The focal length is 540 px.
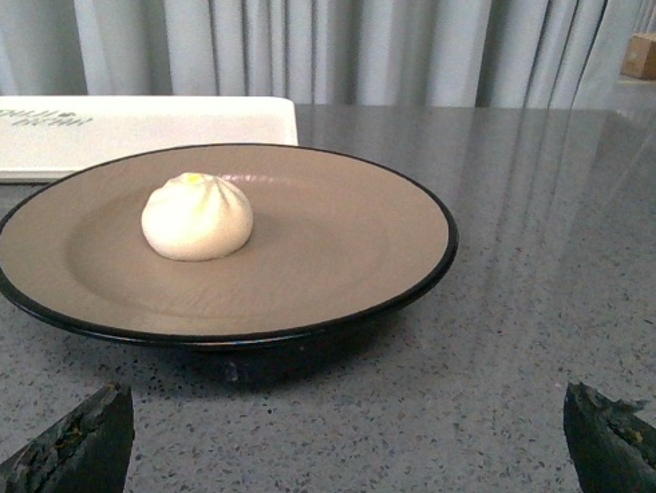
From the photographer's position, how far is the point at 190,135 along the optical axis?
0.554 metres

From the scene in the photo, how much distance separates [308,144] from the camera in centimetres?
54.6

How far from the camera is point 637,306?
0.295 m

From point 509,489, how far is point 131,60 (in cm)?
67.4

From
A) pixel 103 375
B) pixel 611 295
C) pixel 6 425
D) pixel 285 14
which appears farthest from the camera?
pixel 285 14

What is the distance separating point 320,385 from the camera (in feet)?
0.739

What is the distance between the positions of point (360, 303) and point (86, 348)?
0.133 metres

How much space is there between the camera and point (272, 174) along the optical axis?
35.0 centimetres

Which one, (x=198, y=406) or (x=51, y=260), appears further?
(x=51, y=260)

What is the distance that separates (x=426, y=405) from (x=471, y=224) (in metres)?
0.192

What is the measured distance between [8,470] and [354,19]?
69.8 cm

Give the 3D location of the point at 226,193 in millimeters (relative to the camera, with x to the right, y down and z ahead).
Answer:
(-52, -27, 274)

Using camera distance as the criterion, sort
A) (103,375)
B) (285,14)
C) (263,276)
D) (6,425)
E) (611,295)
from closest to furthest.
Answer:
(6,425) → (103,375) → (263,276) → (611,295) → (285,14)

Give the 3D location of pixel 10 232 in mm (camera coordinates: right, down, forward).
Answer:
(-147, -7, 237)

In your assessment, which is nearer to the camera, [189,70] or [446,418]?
[446,418]

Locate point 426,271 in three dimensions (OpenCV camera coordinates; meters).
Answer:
(0.040, 0.010, 0.223)

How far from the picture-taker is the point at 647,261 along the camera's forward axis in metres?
0.343

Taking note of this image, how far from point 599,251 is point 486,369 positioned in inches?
6.35

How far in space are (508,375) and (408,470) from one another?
7.5 cm

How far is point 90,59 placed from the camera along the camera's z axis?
2.210 ft

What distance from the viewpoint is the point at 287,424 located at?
0.204 metres

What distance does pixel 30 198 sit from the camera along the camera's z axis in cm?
27.4
